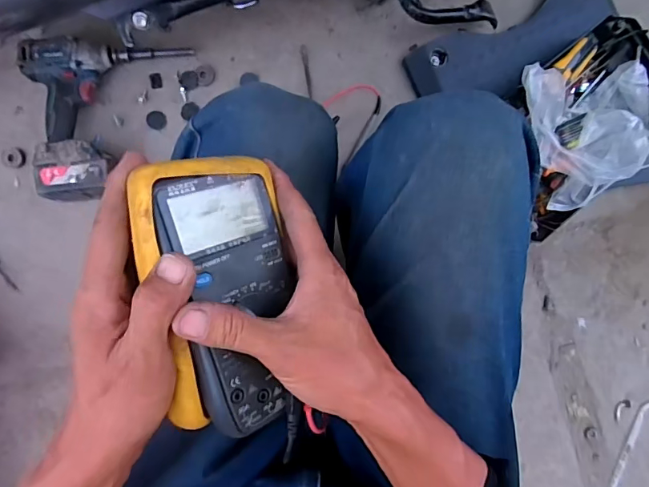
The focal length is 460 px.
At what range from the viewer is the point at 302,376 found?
263mm

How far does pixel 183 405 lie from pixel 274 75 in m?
0.601

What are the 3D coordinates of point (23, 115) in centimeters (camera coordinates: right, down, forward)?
(-47.2, -20.1, 74.8)

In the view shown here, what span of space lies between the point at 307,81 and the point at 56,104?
1.240 feet

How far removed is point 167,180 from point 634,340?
0.835 m

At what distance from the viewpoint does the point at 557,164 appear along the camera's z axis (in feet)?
2.137

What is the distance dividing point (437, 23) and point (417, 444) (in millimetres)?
648

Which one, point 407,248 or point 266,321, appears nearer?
point 266,321

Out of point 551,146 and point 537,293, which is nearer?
point 551,146

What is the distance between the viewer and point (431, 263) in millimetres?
315

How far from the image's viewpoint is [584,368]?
77.0 centimetres

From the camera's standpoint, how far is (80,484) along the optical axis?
10.36 inches

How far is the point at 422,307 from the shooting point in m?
0.323

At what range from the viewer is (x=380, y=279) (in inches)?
13.32

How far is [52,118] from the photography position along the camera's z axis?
70.5cm

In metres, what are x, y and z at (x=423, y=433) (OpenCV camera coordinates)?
(0.061, 0.116, 0.274)

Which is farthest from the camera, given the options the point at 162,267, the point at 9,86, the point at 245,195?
the point at 9,86

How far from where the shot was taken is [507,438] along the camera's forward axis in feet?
1.162

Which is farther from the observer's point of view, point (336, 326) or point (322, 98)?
point (322, 98)

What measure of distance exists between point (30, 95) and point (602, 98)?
0.902 meters

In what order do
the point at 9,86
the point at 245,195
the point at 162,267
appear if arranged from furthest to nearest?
the point at 9,86, the point at 245,195, the point at 162,267

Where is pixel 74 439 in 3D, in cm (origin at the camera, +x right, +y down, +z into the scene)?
(-14.1, 11.1, 26.4)

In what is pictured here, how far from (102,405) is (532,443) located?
727 millimetres
